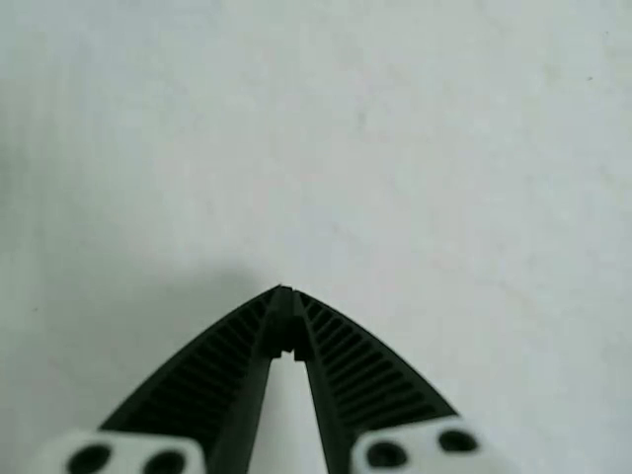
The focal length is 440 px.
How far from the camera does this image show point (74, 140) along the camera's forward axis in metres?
0.165

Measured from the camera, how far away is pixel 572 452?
15.8 centimetres

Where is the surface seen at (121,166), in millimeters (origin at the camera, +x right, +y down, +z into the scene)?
(-70, -26, 163)

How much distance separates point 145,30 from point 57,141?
5.3cm

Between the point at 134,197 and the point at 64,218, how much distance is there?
1.03 inches

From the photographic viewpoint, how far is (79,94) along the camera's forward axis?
0.168m

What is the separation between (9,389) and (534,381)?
184 mm

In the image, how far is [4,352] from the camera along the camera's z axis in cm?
15.3

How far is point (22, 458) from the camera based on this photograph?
0.486ft

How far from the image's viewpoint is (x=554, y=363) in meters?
0.163

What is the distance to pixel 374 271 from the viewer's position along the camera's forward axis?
0.538 feet

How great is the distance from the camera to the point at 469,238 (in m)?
0.168

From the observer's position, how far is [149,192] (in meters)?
0.161

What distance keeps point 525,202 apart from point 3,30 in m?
0.211

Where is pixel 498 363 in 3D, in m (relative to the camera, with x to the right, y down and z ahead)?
(0.066, 0.046, 0.162)

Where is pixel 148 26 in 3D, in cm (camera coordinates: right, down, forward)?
(-6.4, -8.1, 17.1)

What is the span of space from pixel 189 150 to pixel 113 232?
4.0cm
